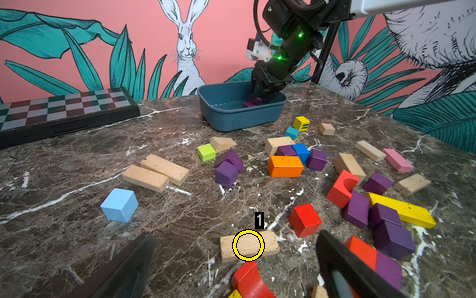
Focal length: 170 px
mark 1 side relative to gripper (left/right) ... Right
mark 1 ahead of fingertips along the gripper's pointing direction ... 73 mm
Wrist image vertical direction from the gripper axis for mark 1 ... Down
